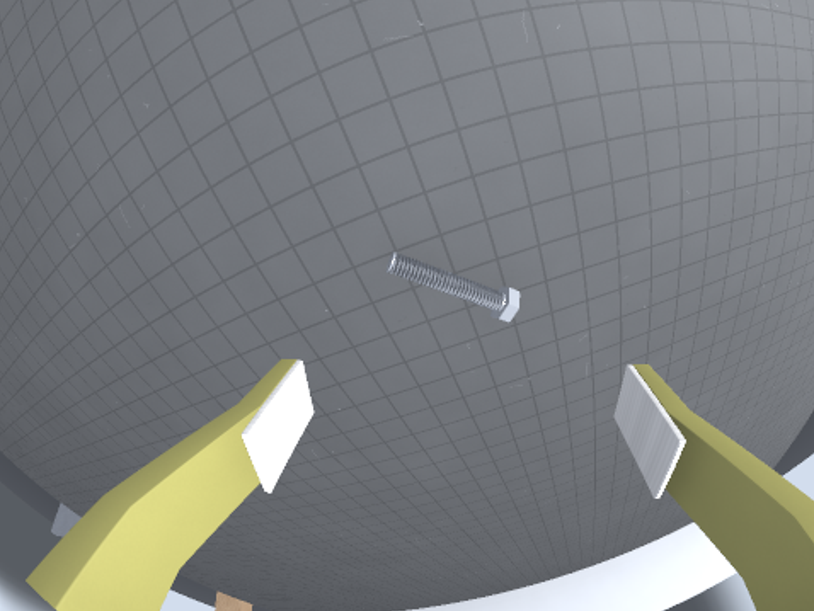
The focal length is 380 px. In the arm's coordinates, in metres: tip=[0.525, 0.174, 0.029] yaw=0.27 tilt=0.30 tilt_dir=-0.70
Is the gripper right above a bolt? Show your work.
Bolt: at (457, 286)
Going straight down, the gripper lands at: (448, 320)
Gap right in the image ≈ 0.003 m
Gap up in the image ≈ 0.022 m
Image right, in the arm's axes = (cos(yaw), sin(yaw)) = (cos(0.27), sin(0.27)) = (0.964, 0.267)
Image up, in the arm's axes = (-sin(yaw), cos(yaw)) = (-0.267, 0.964)
Move = gap right × image right + gap up × image up = 0.003 × (0.964, 0.267) + 0.022 × (-0.267, 0.964) = (-0.003, 0.022) m
Target = tip + move = (0.525, 0.174) + (-0.003, 0.022) = (0.522, 0.196) m
Length of the move = √((-0.003)² + 0.022²) = 0.022 m
Lined up (within 0.02 m)? 0.022 ≥ 0.02, so no
